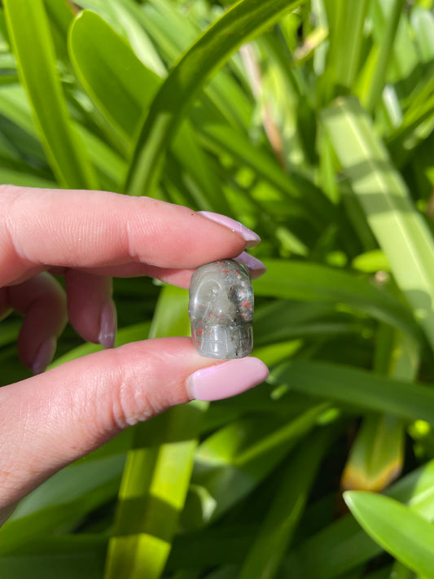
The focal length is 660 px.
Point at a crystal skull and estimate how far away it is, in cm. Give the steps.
Position in the image: (221, 309)
Edge pixels: (220, 260), (224, 359)
Size in the image = sqrt((224 - 220)^2 + (359 - 260)^2) = 99 px
Physical size ≈ 2.2 cm
Depth = focal length * physical size / size in the image = 660 * 2.2 / 99 = 14.7 cm
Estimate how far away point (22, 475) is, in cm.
14.1
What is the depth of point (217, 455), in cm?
21.1
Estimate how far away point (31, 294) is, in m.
0.204
